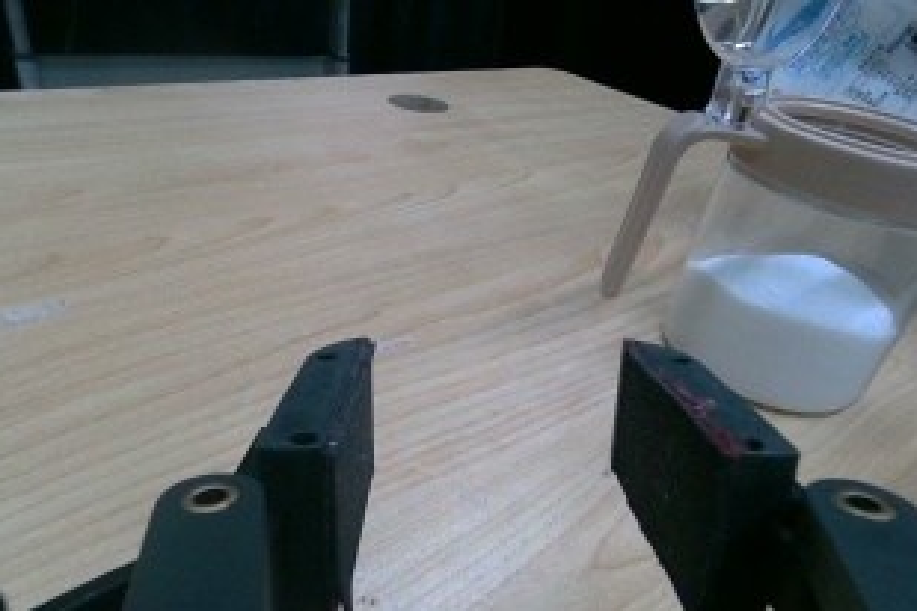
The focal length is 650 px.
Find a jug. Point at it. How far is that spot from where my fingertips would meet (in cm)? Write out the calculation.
Where the fingertips would meet: pixel (488, 399), depth ≈ 11.4 cm
Jug: pixel (856, 188), depth ≈ 18.6 cm
Ahead = object depth - fingertip depth = 18.6 - 11.4 = 7.2 cm
Right of the fingertips ≈ 11.4 cm
Down from the fingertips ≈ -5.7 cm
Distance = sqrt(ahead^2 + right^2 + down^2) = sqrt(7.2^2 + 11.4^2 + (-5.7)^2) = 14.6 cm
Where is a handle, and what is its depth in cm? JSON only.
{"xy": [689, 129], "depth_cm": 20.5}
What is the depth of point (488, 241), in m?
0.319
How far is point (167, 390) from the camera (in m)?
0.203
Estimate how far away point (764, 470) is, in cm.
7.1
